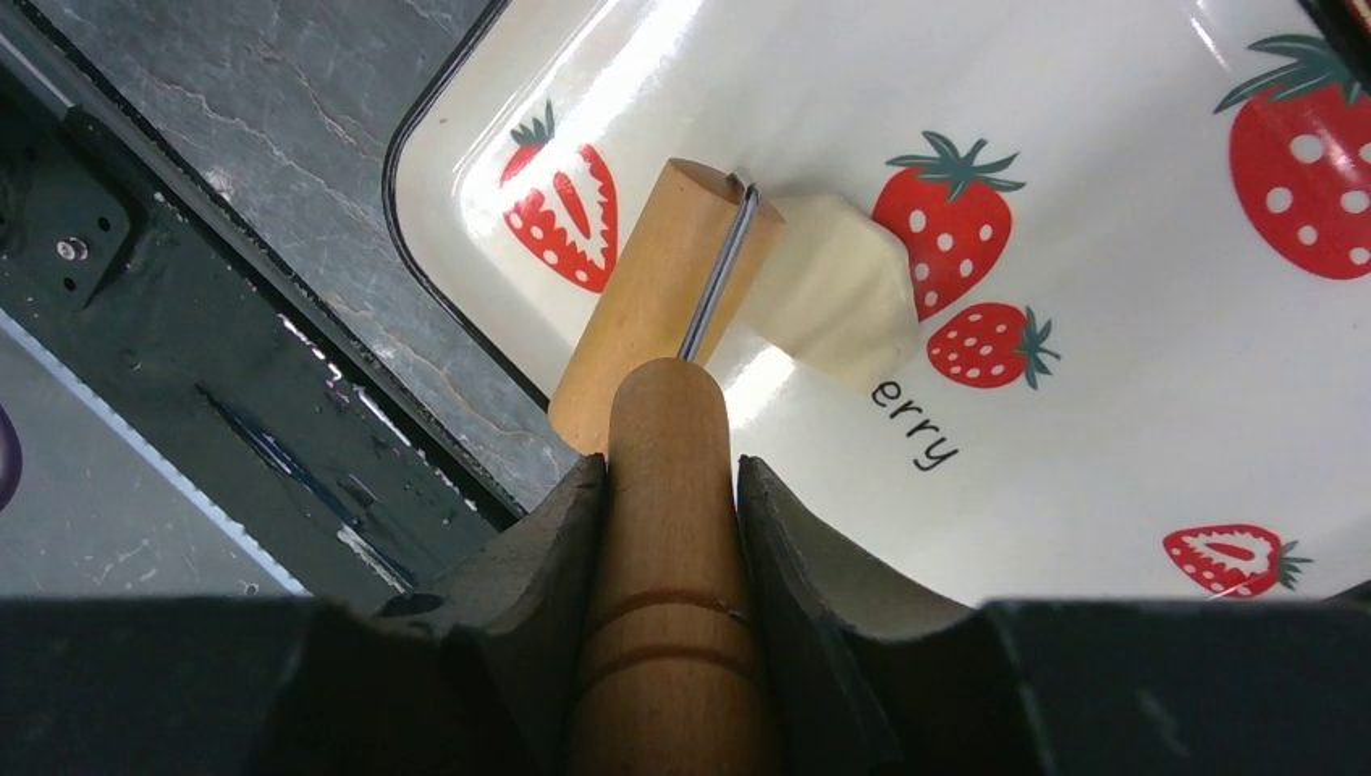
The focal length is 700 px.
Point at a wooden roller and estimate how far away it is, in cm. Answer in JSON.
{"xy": [641, 319], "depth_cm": 20.6}
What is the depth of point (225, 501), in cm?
35.4
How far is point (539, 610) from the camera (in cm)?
7.1
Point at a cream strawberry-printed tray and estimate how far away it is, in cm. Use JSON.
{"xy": [1101, 152], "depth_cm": 22.1}
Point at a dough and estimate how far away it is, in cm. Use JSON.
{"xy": [830, 298], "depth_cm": 25.4}
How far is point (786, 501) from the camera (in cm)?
11.4
